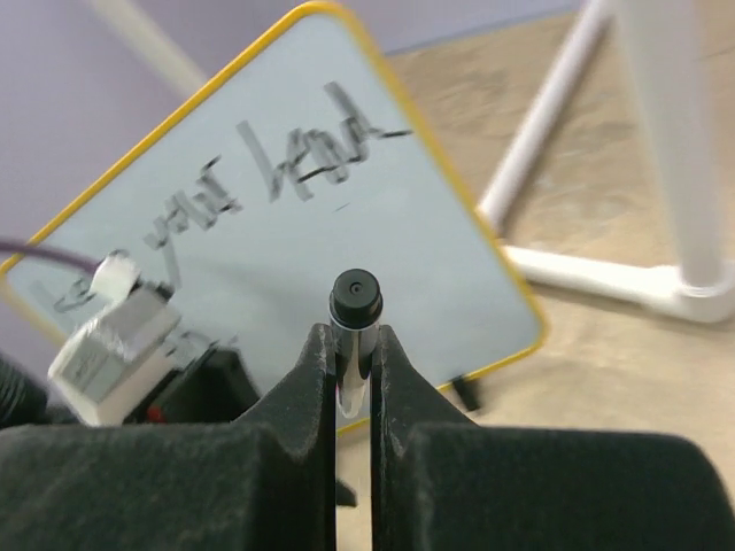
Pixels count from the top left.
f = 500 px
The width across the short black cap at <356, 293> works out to 1 cm.
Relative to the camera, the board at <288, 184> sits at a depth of 32 cm.
